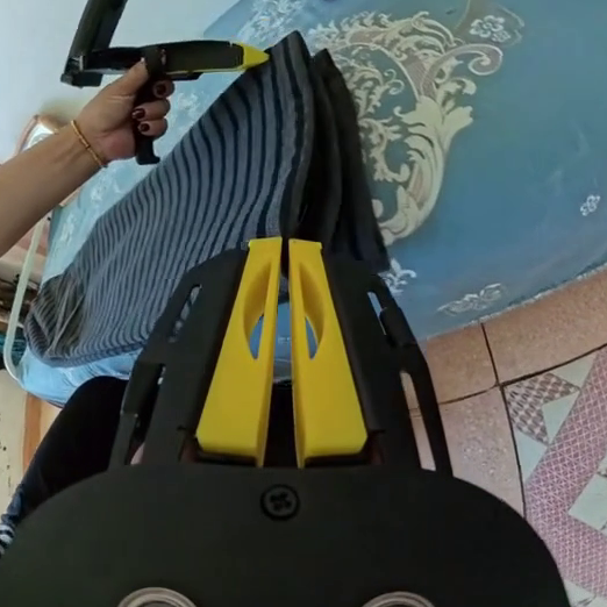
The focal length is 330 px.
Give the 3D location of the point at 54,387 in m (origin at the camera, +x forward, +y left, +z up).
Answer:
(0.960, 0.882, -0.338)

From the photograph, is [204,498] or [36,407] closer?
[204,498]

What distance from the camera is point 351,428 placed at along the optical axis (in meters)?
0.067

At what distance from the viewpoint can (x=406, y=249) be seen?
1.051ft

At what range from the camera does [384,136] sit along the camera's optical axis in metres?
0.327

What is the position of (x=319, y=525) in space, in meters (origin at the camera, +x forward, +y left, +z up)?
(0.048, -0.003, -0.037)

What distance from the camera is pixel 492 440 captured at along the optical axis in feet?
2.476

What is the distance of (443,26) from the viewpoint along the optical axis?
0.308 metres

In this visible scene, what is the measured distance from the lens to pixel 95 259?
2.337 feet

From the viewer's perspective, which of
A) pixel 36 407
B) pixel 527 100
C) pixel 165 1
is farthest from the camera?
pixel 36 407

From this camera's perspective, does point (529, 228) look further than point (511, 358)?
No

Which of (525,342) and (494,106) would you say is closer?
(494,106)

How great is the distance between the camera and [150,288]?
1.651 ft

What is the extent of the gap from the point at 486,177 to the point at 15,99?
1719 millimetres

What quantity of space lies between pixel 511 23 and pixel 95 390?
0.888 m

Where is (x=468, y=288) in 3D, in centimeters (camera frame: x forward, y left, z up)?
(39.1, -21.0, 1.3)

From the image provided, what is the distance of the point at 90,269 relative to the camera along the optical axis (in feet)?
2.394

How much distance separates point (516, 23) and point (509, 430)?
863 millimetres

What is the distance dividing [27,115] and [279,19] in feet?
4.201

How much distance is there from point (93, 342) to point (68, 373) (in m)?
0.314

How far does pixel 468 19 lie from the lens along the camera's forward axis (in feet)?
0.939

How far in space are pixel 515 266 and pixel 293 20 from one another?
64.5cm

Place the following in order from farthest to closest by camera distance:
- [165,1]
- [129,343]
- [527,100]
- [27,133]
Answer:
1. [27,133]
2. [165,1]
3. [129,343]
4. [527,100]
